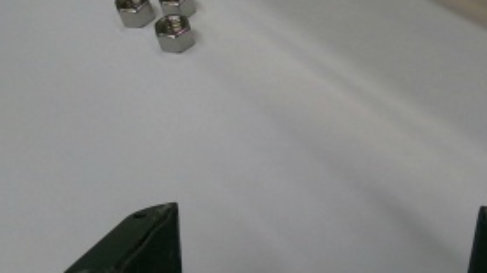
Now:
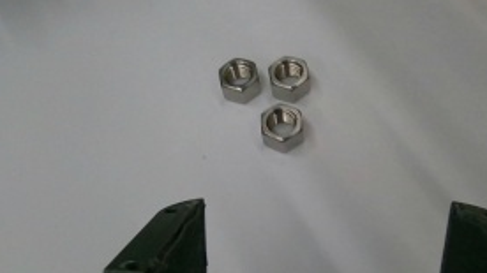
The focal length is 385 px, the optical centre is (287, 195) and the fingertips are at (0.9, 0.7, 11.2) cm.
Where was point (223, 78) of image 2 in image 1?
[119, 6]
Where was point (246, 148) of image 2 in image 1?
[146, 56]
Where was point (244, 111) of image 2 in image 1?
[141, 32]
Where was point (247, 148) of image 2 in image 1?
[148, 56]
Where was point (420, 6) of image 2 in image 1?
out of view
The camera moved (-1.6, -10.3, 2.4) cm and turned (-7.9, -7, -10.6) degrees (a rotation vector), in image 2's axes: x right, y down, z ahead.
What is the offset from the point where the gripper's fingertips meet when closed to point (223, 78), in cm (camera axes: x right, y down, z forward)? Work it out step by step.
Same point in image 1: (119, 6)
Lens distortion: small
Corrected for the turn = (119, 6) rotated by (7.9, 7, 10.6) degrees = (204, -81)
Parallax in y = -81 − 78 = -159 px
Pixels from centre = -81 − 195 = -276 px
Depth = (focal length × move down − pixels from centre × move ahead) / parallax = (385 × (-10.3) − (-276) × 2.4) / (-159) = (-3965.5 − (-662.4)) / (-159) = -3303.1 / (-159) = 20.8 cm
Right of the camera = (x − centre x) × depth / focal length = (223 − 287) × 20.8 / 385 = -3.5 cm
Down from the camera = (y − centre y) × depth / focal length = (78 − 195) × 20.8 / 385 = -6.3 cm
Offset = (right, down, depth) − fingertips = (-3.5, -6.3, 20.8) − (0.9, 0.7, 11.2) = (-4.4, -7.0, 9.6) cm
Would closing now pinch that exact spot? no
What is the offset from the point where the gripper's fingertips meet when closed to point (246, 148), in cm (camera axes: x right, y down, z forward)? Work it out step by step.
Same point in image 1: (146, 56)
Lens distortion: small
Corrected for the turn = (146, 56) rotated by (7.9, 7, 10.6) degrees = (223, -22)
Parallax in y = -22 − 148 = -170 px
Pixels from centre = -22 − 195 = -217 px
Depth = (focal length × move down − pixels from centre × move ahead) / parallax = (385 × (-10.3) − (-217) × 2.4) / (-170) = (-3965.5 − (-520.8)) / (-170) = -3444.7 / (-170) = 20.3 cm
Right of the camera = (x − centre x) × depth / focal length = (246 − 287) × 20.3 / 385 = -2.2 cm
Down from the camera = (y − centre y) × depth / focal length = (148 − 195) × 20.3 / 385 = -2.5 cm
Offset = (right, down, depth) − fingertips = (-2.2, -2.5, 20.3) − (0.9, 0.7, 11.2) = (-3.1, -3.2, 9.1) cm
Would closing now pinch that exact spot? no
